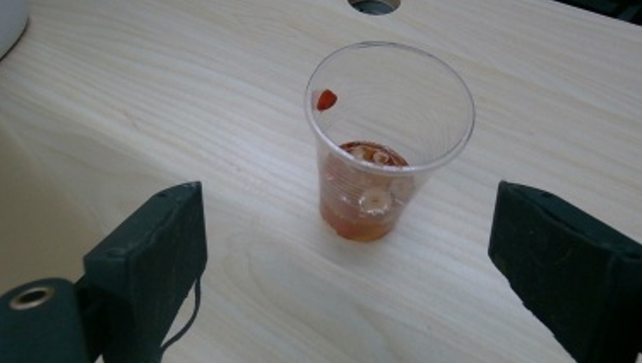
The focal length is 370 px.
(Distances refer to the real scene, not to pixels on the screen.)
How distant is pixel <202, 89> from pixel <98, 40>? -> 11.0 centimeters.
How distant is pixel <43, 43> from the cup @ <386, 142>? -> 29.5 centimeters.
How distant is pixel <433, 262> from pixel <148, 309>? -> 17.6 centimeters.
